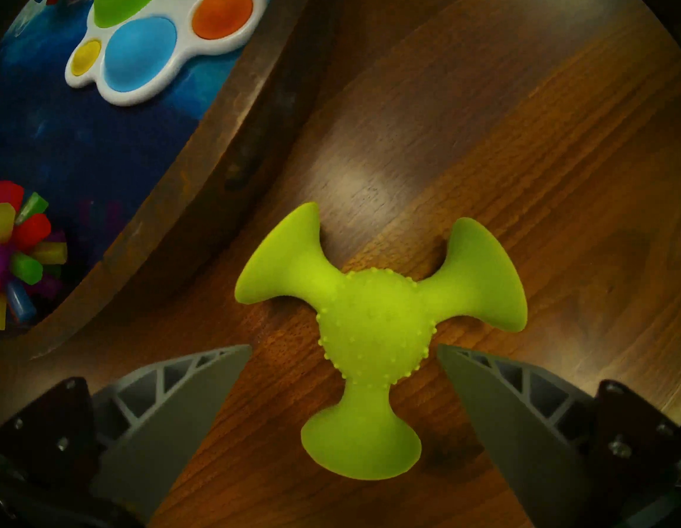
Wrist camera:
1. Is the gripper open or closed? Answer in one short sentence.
The gripper is open.
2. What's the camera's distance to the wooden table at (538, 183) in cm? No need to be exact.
14
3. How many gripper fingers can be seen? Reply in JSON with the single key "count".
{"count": 2}
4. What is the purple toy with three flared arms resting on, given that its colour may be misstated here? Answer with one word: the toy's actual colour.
Green
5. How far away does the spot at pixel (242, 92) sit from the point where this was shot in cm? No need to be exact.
9
